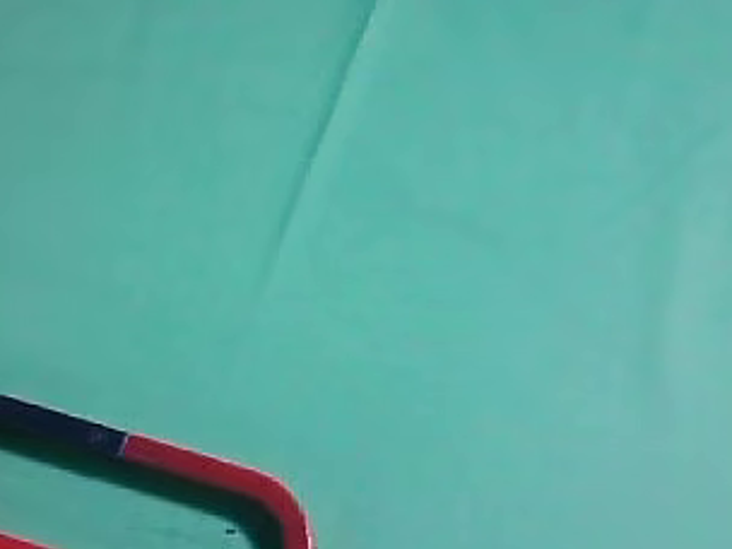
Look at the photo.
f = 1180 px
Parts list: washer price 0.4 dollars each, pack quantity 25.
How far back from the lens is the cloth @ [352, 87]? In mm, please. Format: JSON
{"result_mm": 546}
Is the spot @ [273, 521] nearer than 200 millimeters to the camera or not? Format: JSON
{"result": false}
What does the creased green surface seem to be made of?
It seems to be made of cloth or a similar thin, flexible sheet.
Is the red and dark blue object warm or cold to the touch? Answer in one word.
Unknown
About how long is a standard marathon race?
About 42 kilometres
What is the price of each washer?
0.4 dollars
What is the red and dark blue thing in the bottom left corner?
It looks like part of a smooth bar or frame that bends at a rounded corner, but its exact use is unclear.
